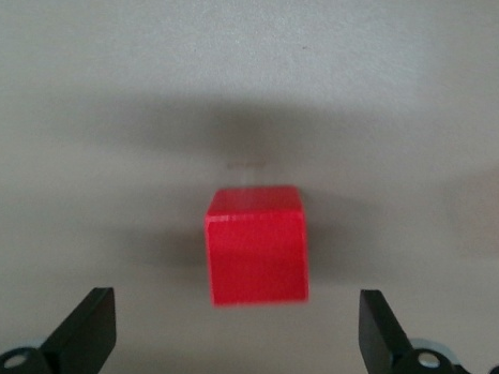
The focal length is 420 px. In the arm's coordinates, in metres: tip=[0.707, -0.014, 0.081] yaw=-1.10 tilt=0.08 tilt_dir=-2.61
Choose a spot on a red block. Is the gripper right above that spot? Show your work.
Red block: at (256, 245)
Spot straight below the gripper: (243, 248)
Error right in the picture ≈ 0.006 m
Error up in the picture ≈ 0.001 m
Picture right, in the arm's axes = (cos(yaw), sin(yaw)) = (cos(-1.10), sin(-1.10)) = (0.454, -0.891)
Picture up, in the arm's axes = (-sin(yaw), cos(yaw)) = (0.891, 0.454)
Move = error right * picture right + error up * picture up = 0.006 * (0.454, -0.891) + 0.001 * (0.891, 0.454) = (0.004, -0.005) m
Target = tip + move = (0.707, -0.014) + (0.004, -0.005) = (0.711, -0.019) m
Length of the move = sqrt(0.004^2 + (-0.005)^2) = 0.006 m
Lined up (within 0.02 m)? 0.006 < 0.02, so yes
